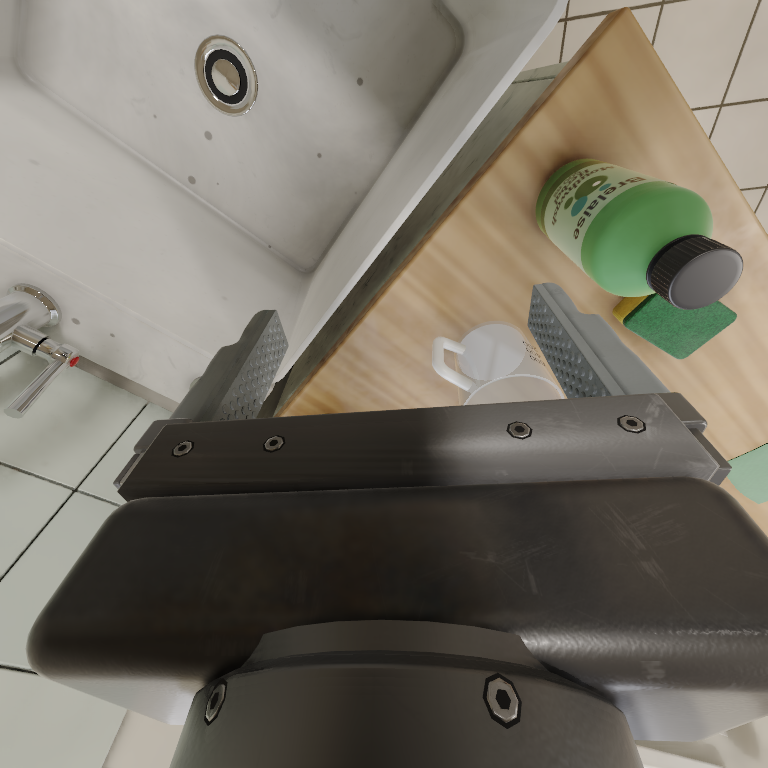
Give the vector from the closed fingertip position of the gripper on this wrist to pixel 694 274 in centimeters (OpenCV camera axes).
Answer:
(15.2, -2.6, 2.3)

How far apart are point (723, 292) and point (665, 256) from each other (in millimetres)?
35

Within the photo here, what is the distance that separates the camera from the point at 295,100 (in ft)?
1.763

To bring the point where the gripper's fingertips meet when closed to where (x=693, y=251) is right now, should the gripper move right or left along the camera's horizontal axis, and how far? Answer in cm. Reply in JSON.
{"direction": "right", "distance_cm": 14.9}

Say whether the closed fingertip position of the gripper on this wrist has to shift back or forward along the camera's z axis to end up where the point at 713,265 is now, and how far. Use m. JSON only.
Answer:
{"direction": "forward", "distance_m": 0.020}

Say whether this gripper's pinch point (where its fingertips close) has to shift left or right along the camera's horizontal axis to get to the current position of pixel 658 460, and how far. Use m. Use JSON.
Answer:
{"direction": "right", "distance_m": 0.039}

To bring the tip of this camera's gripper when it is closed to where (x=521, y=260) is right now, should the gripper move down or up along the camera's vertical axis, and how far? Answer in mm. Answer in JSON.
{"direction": "up", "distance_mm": 97}

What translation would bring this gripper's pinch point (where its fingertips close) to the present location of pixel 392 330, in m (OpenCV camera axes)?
(0.002, -0.034, 0.264)

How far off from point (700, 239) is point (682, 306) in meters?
0.034

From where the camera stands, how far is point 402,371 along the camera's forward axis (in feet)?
1.516

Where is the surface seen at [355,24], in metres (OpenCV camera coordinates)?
(-0.039, -0.488, 0.484)

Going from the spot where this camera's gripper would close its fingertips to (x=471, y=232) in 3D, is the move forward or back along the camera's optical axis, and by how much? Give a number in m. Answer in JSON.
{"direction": "forward", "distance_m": 0.191}

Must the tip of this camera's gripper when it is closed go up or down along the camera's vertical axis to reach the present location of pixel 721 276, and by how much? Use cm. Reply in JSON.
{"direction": "up", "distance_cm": 2.5}

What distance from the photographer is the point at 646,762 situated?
619 mm

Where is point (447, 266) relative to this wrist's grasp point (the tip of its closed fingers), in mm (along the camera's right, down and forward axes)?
(59, -93, 213)

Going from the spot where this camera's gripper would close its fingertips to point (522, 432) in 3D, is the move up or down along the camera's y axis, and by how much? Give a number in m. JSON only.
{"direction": "down", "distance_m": 0.040}

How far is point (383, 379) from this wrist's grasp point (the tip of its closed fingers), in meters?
0.312

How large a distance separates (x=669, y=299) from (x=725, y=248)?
0.031 meters

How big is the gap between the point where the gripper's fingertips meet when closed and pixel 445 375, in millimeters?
190

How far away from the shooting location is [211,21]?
48.8 centimetres
